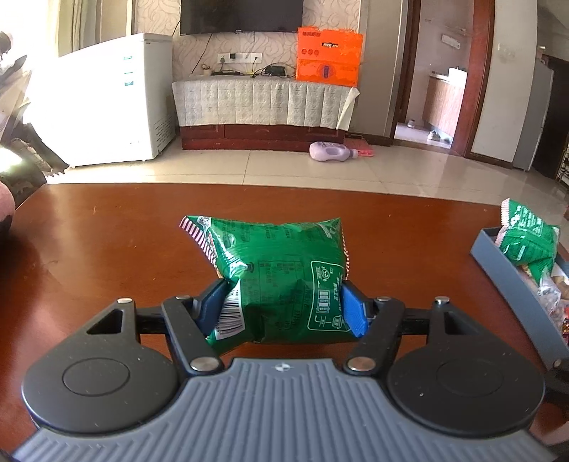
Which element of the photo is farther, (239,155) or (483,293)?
(239,155)

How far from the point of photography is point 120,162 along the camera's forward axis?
1.65 metres

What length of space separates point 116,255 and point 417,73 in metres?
4.00

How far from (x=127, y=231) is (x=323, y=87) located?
161.4 cm

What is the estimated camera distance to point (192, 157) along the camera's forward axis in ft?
5.68

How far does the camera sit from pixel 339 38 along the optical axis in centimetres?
136.7

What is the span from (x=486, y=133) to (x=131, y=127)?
10.983 feet

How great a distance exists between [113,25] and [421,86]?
384.9cm

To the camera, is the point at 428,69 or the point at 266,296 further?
the point at 428,69

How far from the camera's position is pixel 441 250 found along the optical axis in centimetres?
32.2

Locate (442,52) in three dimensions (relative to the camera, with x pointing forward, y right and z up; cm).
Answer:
(271.3, 229.0, 242.3)

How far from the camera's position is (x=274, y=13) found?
5.140ft

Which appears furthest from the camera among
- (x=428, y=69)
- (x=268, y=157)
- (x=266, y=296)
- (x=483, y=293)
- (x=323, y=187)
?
(x=428, y=69)

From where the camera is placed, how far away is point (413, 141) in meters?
2.52

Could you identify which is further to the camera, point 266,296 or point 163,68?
point 163,68

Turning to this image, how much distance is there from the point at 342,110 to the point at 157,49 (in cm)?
136.4

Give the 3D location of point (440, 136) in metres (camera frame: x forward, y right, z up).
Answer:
(2.935, 2.069, 1.112)

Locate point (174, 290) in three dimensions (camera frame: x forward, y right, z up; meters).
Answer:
(0.249, -0.111, -0.071)

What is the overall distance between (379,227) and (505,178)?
9.275 ft

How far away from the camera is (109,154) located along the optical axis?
62.06 inches

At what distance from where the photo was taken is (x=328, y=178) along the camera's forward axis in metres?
1.55

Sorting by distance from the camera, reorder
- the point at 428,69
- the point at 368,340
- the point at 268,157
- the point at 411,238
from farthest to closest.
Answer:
the point at 428,69 → the point at 268,157 → the point at 411,238 → the point at 368,340

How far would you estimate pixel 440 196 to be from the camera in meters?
1.51
